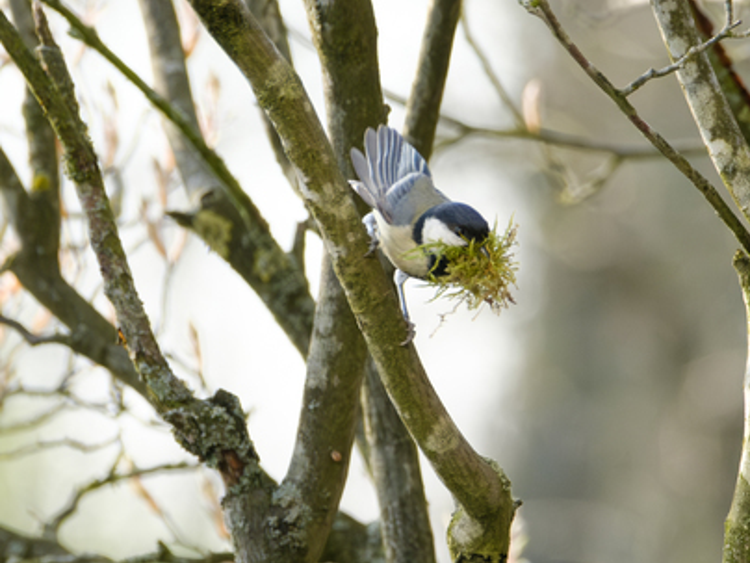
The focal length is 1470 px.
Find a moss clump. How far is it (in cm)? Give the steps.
Location: (476, 270)
Opposite edges: (427, 279), (517, 262)
Size in pixels = √((517 - 427)² + (279 - 262)²) = 92 px
Physical size ≈ 5.8 cm
Distance from the camera = focal length × physical size / size in pixels = 1470 × 5.8 / 92 = 92.7 cm
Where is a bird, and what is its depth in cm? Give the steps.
Location: (409, 210)
Opposite edges: (372, 129), (439, 275)
Size in pixels = √((439 - 372)² + (275 - 129)²) = 161 px
Physical size ≈ 11.3 cm
Distance from the camera = focal length × physical size / size in pixels = 1470 × 11.3 / 161 = 103.2 cm
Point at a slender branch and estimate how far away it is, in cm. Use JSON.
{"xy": [561, 34], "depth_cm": 79.6}
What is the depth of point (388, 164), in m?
1.07
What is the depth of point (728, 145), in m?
0.90
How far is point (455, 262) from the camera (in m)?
0.94
